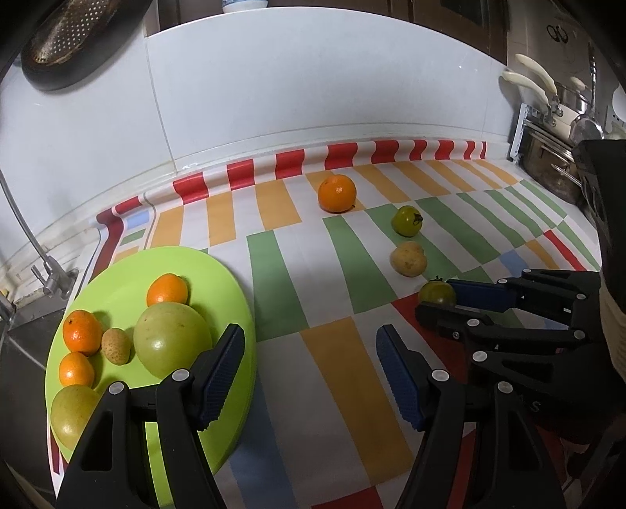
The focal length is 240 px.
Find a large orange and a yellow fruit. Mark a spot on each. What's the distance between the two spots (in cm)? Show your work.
Large orange: at (337, 191), depth ≈ 22.6 cm
Yellow fruit: at (116, 343), depth ≈ 12.4 cm
Gap in the image plane ≈ 20.9 cm
Depth gap = 22.6 − 12.4 = 10.2 cm
Distance = √(gap in the image plane² + depth gap²) = √(20.9² + 10.2²) = 23.3 cm
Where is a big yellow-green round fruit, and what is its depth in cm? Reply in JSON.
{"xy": [170, 334], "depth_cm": 10.9}
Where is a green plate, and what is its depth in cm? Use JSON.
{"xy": [116, 296], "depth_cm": 17.4}
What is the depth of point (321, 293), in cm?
17.7
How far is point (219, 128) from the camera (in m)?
0.26
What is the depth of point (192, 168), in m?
0.27
